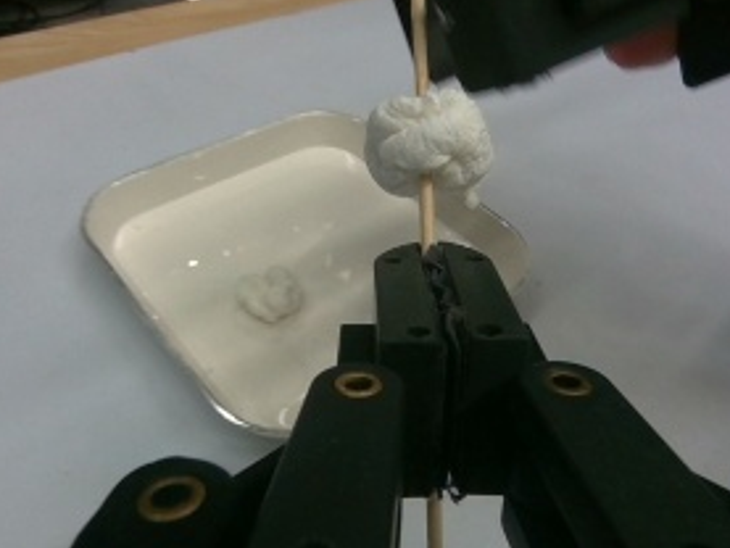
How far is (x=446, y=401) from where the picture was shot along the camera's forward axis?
82 millimetres

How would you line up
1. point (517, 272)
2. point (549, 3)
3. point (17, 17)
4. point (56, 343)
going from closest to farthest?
point (549, 3)
point (56, 343)
point (517, 272)
point (17, 17)

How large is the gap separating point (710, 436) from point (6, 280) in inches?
11.22

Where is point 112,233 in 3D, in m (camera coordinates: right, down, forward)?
(-0.108, -0.018, 0.246)

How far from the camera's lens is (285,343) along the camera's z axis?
0.726 feet

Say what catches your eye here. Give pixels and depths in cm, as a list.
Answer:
- wooden skewer [422, 38]: 11.9 cm

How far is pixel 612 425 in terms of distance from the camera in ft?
0.216

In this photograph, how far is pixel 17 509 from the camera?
17.3 cm

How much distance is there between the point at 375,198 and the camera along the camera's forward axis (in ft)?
0.937

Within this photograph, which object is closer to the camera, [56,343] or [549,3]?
[549,3]

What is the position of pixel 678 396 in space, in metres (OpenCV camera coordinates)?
(0.127, 0.050, 0.228)

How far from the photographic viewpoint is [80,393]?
20.1cm

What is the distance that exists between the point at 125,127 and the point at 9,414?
17.1cm

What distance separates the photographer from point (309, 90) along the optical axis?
13.88 inches

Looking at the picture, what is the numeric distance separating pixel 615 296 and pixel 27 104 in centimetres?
32.3

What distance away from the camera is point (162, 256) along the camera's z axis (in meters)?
0.246

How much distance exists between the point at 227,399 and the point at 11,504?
7.1 centimetres

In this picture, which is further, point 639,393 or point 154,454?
point 639,393
